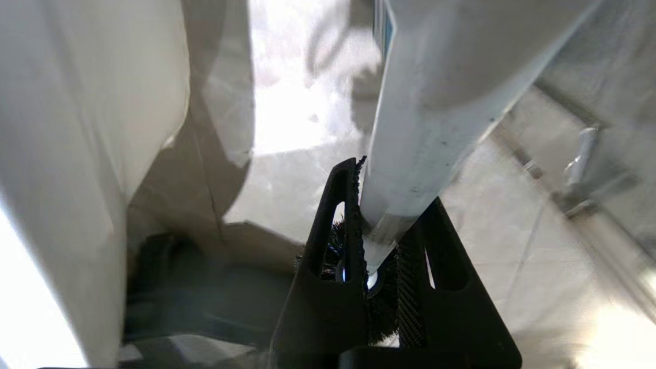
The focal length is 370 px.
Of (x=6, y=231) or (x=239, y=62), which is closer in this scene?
(x=6, y=231)

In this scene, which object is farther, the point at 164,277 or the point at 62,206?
the point at 164,277

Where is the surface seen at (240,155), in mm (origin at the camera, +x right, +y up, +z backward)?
(-142, 46, -608)

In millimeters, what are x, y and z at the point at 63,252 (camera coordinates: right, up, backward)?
(-149, -38, -212)

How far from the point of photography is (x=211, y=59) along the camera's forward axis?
1.735 ft

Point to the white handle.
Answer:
[426,127]

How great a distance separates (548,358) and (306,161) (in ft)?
2.56

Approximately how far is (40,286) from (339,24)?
0.44 metres

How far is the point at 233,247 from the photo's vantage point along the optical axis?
701mm

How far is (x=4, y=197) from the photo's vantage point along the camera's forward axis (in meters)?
0.17

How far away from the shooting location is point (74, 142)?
0.24 metres

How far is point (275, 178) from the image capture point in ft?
2.07

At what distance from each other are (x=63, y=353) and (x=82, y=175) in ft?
0.35

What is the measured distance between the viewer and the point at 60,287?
0.668 feet

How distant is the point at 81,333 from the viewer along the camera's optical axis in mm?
221

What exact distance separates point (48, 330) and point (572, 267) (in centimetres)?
83.6

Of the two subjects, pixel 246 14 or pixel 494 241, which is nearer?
pixel 246 14

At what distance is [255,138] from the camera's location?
59.3 centimetres
